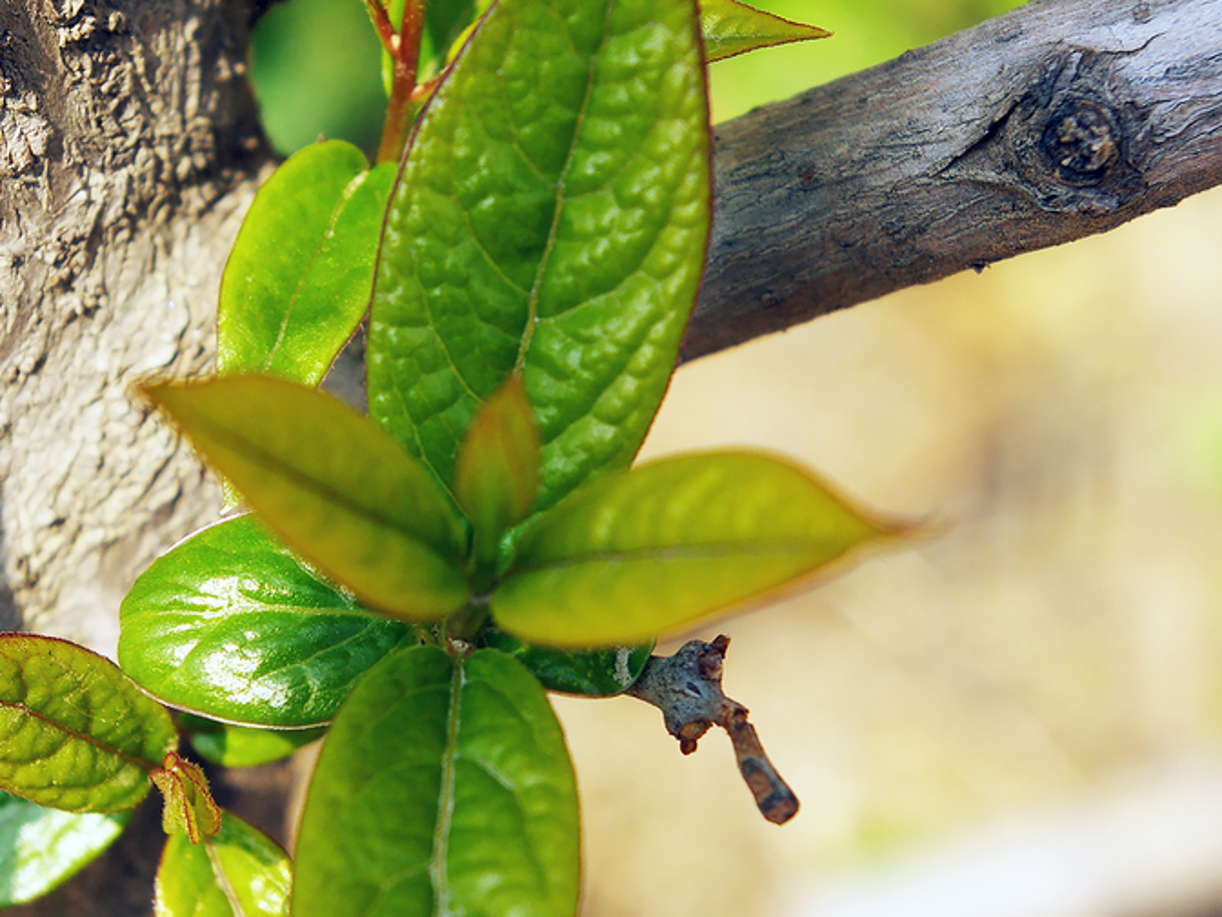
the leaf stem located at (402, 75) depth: 14 centimeters.
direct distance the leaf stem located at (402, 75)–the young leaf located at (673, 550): 7 centimeters.
